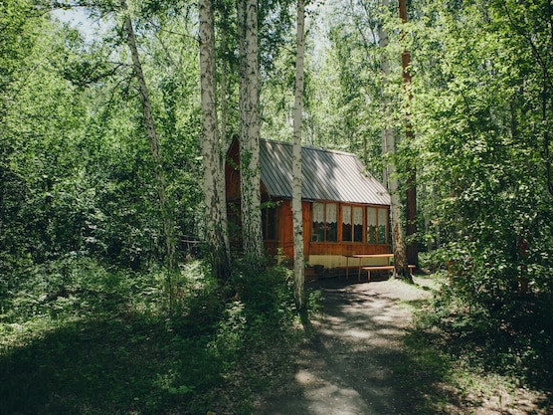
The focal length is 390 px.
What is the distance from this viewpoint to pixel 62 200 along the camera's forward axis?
10.7m

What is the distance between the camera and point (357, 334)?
7493 mm

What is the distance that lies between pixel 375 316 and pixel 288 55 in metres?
10.1

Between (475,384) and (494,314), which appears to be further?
(494,314)

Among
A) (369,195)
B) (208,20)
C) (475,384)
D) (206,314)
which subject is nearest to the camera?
(475,384)

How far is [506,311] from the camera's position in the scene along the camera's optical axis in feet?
20.5

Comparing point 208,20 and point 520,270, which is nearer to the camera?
point 520,270

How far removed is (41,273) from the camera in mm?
9946

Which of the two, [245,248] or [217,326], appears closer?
[217,326]

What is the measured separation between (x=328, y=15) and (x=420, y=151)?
15.7 meters

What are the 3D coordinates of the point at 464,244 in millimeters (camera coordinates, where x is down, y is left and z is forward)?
(612, -3133, 6536)

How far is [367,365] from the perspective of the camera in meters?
6.16

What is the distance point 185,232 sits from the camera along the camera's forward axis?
17.9 meters

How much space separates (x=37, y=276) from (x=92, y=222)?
2766 mm

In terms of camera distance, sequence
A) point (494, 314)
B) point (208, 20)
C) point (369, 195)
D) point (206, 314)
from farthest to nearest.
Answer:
point (369, 195)
point (208, 20)
point (206, 314)
point (494, 314)

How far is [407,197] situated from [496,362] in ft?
30.6

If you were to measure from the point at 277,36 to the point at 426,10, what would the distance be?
559 cm

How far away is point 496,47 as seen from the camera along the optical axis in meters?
6.60

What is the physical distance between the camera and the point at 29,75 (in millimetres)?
11522

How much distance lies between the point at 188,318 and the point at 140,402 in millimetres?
2582

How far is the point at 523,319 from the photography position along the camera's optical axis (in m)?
6.23

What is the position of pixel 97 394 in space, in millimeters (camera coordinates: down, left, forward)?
(2447, 2337, 5107)

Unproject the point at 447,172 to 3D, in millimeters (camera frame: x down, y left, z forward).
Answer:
(-638, -3126, 7204)
